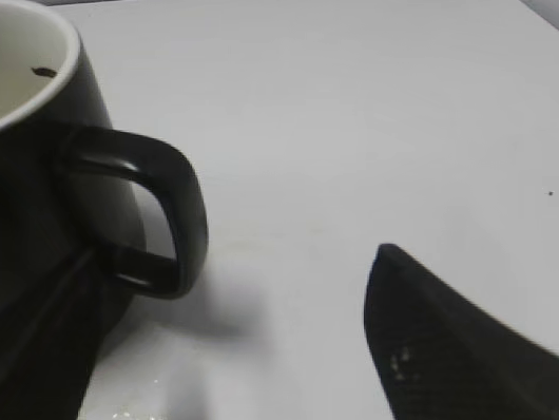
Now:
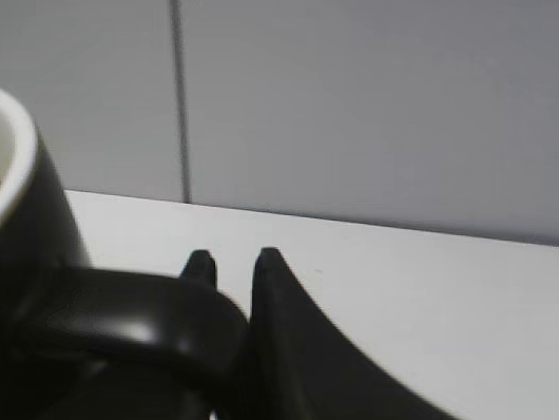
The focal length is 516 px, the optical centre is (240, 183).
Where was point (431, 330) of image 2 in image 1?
[148, 71]
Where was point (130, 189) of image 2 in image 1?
out of view
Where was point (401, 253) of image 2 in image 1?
[128, 20]
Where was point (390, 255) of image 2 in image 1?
[117, 24]
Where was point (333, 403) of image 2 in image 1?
on the gripper
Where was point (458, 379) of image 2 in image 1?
[166, 100]
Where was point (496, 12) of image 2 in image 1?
out of view
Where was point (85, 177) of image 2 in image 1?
out of view
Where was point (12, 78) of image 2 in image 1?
out of view
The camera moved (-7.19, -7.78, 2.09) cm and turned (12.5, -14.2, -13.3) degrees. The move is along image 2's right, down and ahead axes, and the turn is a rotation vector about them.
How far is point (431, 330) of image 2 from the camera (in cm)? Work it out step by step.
Match in image 1: (148, 71)
Lens distortion: small
Without the rotation = (148, 71) rotated by (-12.5, 14.2, 13.3) degrees = (291, 182)
Shift in y = 182 - 330 = -148 px
Pixels from centre = 182 - 183 = -1 px
Depth = (focal length * move down - pixels from centre * move ahead) / shift = (516 * (-7.78) - (-1) * 2.09) / (-148) = (-4014.48 - (-2.09)) / (-148) = -4012.39 / (-148) = 27.1 cm
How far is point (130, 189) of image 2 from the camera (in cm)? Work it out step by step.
Match in image 1: out of view, so can't triangulate
Depth by eye: about 38.1 cm
